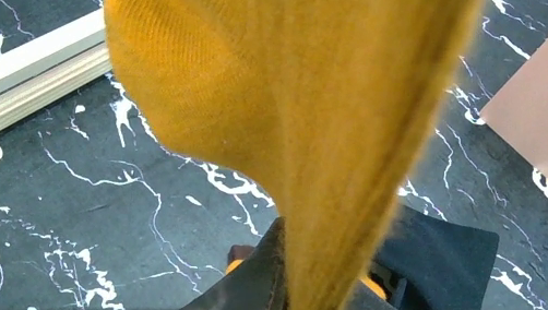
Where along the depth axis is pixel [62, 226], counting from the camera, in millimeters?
I'd say 271 mm.
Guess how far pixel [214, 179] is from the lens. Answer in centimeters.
Around 30.1 cm.
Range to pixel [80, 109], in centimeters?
Estimated at 30.9 cm.
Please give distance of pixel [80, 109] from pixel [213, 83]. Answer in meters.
Straight line: 0.223 m.
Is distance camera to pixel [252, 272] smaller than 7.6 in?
Yes.
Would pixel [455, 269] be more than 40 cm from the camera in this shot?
No.
